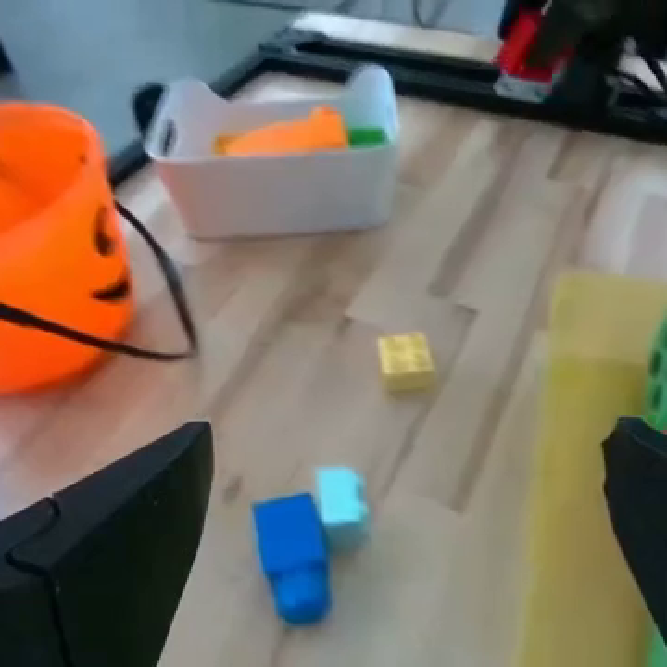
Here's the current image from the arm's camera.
Q: From the wrist camera view, is the orange block on the gripper's left side? Reply YES or NO.
A: YES.
Q: how much do we shift the wrist sideways to center the fingers on the yellow tray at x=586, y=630
A: Right by 0.105 m.
Q: From the wrist cam's point of view, where is the white bin at x=310, y=193 relative to the gripper's aim, horizontally and vertically?
A: Left by 0.043 m, then up by 0.001 m.
